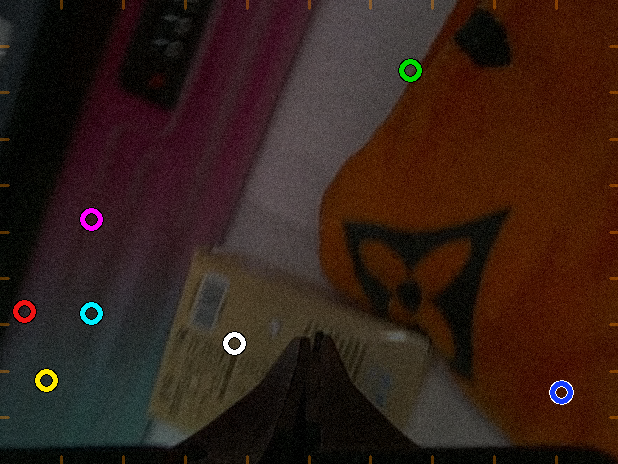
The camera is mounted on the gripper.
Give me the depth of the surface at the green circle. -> Roughly 21.5 cm
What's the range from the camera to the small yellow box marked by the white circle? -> Roughly 18.7 cm
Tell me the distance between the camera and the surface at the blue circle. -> Roughly 14.7 cm
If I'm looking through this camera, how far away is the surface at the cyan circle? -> Roughly 18.1 cm
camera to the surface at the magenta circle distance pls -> Roughly 16.5 cm
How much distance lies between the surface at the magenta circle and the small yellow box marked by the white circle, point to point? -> Roughly 6.1 cm
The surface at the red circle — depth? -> Roughly 15.4 cm
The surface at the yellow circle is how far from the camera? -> Roughly 17.3 cm
